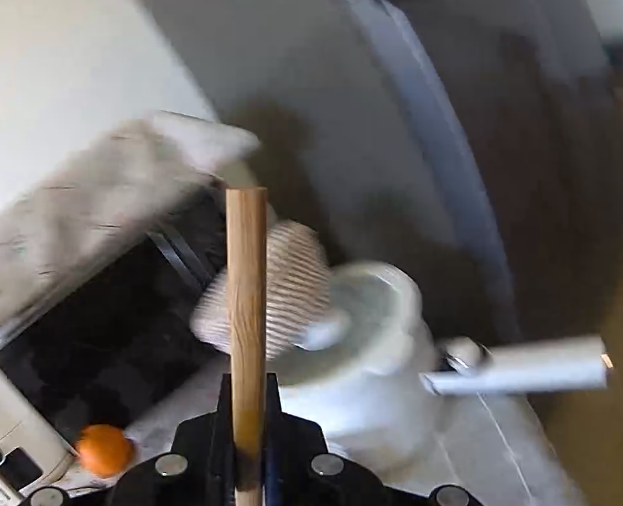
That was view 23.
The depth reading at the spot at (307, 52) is 52 cm.
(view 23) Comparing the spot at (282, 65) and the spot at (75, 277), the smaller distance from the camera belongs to the spot at (75, 277).
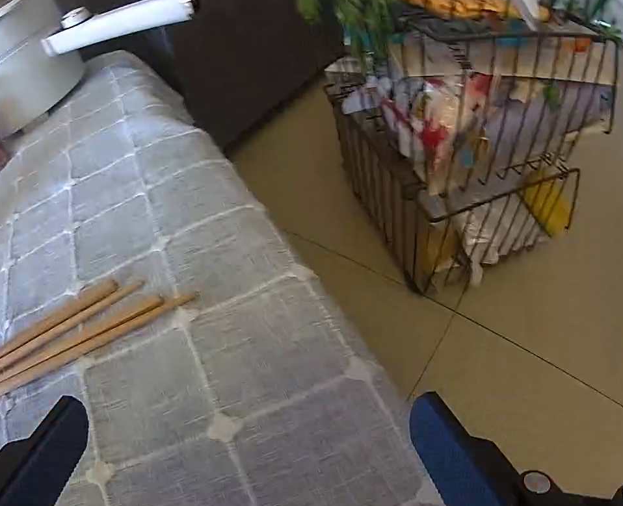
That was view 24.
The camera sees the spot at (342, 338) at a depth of 21 cm.
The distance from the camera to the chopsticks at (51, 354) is 21 cm.
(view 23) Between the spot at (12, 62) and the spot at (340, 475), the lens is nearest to the spot at (340, 475).
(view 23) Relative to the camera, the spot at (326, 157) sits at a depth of 66 cm.
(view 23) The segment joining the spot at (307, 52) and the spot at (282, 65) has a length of 7 cm.
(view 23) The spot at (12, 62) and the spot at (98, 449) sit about 85 cm from each other.
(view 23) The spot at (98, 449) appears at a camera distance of 44 cm.
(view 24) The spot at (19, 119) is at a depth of 41 cm.
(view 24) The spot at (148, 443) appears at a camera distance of 18 cm.
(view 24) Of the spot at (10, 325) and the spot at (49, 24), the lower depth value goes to the spot at (10, 325).
